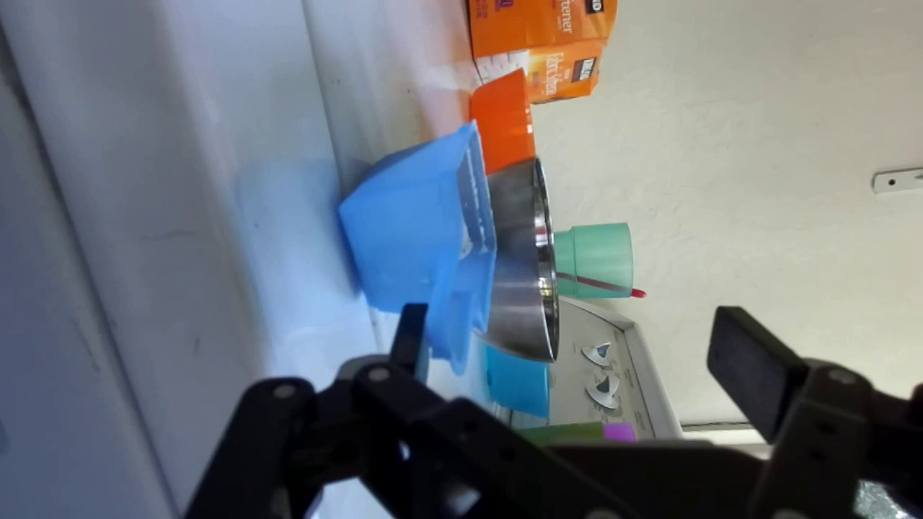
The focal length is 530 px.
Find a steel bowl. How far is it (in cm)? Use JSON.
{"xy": [520, 334], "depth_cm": 27.6}
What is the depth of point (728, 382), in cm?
14.8
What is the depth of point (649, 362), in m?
0.691
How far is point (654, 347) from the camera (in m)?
0.876
